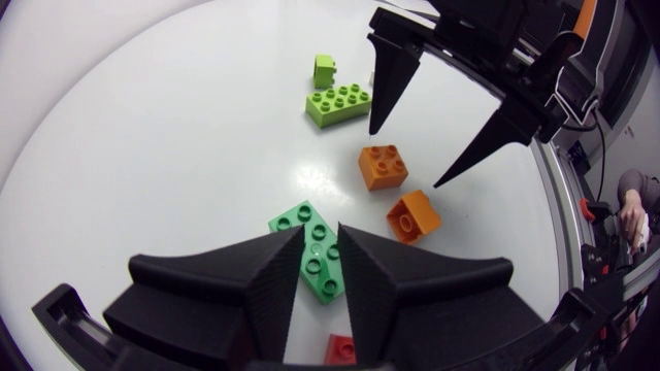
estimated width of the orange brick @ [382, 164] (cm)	4
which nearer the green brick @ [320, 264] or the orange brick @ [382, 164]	green brick
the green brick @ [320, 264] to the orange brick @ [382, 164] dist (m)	0.09
